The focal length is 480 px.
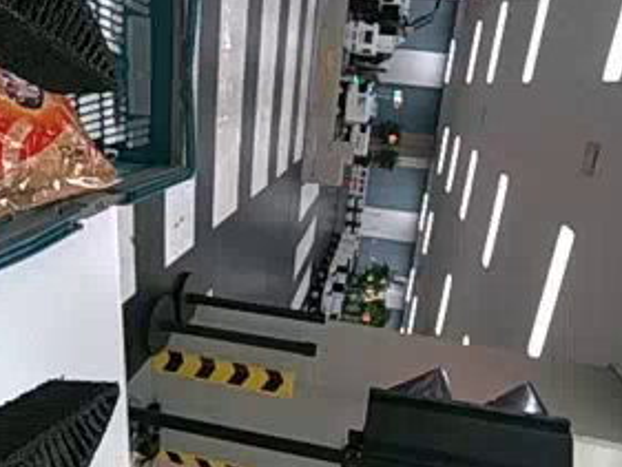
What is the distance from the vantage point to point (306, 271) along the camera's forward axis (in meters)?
8.811

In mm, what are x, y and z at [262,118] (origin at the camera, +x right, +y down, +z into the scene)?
(-423, -998, 4160)

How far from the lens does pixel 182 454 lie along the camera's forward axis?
276.4 centimetres

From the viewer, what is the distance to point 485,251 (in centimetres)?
662.4

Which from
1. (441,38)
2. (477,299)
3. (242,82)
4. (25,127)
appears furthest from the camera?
(441,38)

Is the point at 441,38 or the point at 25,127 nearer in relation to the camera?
the point at 25,127

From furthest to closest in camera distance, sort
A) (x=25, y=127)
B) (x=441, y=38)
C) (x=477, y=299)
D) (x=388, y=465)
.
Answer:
1. (x=441, y=38)
2. (x=477, y=299)
3. (x=388, y=465)
4. (x=25, y=127)

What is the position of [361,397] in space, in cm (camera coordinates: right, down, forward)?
(26.5, 85.7, 250.5)

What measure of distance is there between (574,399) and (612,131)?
203.7cm

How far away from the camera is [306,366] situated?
2717mm

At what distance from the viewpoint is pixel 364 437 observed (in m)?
1.748

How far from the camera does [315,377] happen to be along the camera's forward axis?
2.618 meters

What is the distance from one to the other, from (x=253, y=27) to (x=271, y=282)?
9.814 ft

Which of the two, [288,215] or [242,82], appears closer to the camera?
[242,82]

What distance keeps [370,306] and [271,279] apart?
581.5cm

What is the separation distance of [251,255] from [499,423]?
10.243 feet

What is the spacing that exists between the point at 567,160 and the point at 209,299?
3.384 meters

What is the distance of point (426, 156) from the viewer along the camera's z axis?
13.436 metres

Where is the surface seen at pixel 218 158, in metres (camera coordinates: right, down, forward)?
(-0.624, -0.505, 3.215)

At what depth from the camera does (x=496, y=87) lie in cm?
764.8

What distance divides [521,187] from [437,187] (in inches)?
267.15

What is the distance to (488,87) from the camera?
826.2 cm

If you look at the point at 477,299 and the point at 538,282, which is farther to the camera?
the point at 477,299
